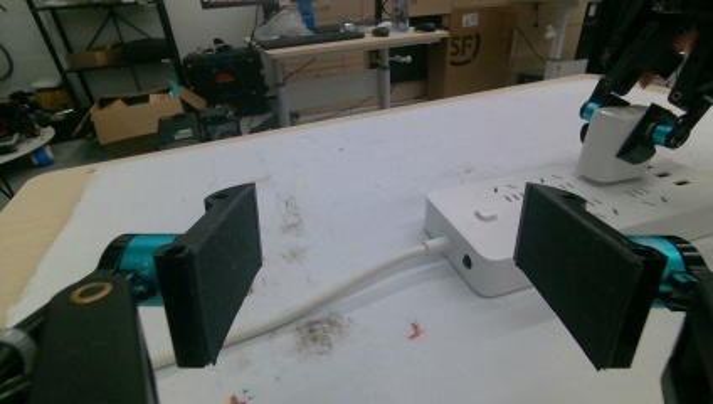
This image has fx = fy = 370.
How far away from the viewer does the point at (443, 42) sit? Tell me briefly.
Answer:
Estimated at 2.54 m.
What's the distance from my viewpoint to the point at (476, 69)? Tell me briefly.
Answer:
Maybe 2.68 m.
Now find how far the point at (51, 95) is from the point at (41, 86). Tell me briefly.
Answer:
About 0.07 m.
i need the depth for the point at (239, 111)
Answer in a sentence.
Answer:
The point at (239, 111) sits about 2.70 m away.
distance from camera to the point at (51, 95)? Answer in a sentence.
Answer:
The point at (51, 95) sits about 2.48 m away.
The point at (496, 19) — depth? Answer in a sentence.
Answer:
It's about 2.56 m away.
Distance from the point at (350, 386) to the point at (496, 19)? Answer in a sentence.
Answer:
My estimate is 2.92 m.
